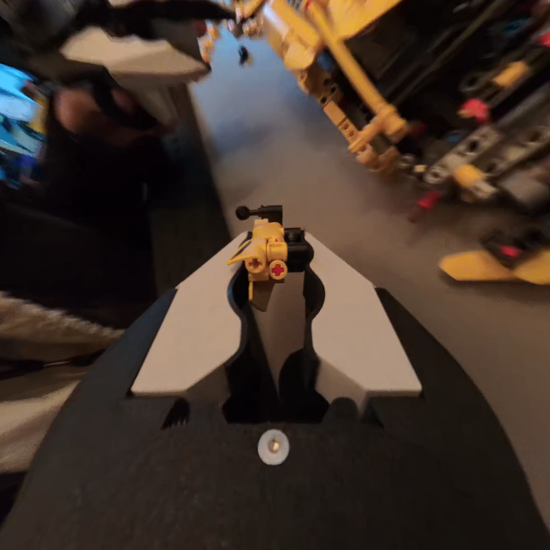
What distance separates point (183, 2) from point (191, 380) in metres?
0.233

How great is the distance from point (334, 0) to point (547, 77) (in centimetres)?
9.1

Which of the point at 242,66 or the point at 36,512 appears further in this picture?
the point at 242,66

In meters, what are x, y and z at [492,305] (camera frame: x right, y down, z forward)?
(0.094, 0.013, 0.114)

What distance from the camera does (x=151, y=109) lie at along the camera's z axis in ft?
0.653

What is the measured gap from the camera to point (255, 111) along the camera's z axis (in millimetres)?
257

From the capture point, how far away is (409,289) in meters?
0.138

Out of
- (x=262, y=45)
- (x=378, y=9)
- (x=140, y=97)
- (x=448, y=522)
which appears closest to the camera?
(x=448, y=522)

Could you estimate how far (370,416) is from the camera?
64mm

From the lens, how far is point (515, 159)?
0.323ft

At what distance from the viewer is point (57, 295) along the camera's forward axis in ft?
0.882

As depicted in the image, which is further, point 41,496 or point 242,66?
point 242,66

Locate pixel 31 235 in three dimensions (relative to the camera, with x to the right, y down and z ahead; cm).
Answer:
(-25.2, -4.1, 28.0)

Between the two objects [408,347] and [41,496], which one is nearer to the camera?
[41,496]

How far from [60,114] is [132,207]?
140 mm

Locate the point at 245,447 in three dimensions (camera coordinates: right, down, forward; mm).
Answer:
(-5, 32, 51)

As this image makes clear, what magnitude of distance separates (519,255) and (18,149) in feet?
20.590

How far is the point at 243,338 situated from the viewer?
0.077m

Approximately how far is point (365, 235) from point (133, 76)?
0.177 meters

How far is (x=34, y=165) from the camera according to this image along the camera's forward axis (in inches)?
12.70

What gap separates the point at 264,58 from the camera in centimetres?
26.0

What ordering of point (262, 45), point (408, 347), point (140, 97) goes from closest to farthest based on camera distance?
1. point (408, 347)
2. point (140, 97)
3. point (262, 45)

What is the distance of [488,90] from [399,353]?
4.46 inches
